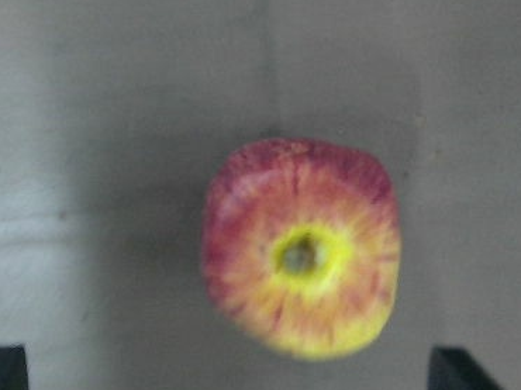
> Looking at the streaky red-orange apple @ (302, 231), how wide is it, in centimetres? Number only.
4.8
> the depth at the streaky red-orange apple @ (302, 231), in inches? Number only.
6.1
